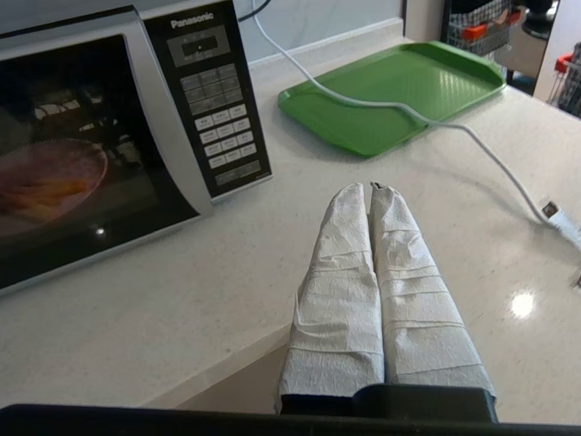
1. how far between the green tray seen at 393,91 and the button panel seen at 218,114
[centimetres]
46.6 cm.
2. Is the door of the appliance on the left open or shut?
It's shut
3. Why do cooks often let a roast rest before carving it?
Resting helps the meat hold on to its juices when it's sliced.
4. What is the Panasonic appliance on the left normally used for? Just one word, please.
Heating
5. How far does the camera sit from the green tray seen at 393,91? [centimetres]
82.7 cm.
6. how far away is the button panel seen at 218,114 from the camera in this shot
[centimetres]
51.5 cm.
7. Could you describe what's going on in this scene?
A gripper with two fingers wrapped in pale tape reaches over a light speckled countertop. A Panasonic microwave with food visible behind its door stands on the left, and a green tray lies toward the back with a white cable running across it. Some wire baskets can be seen in the background at the upper right.
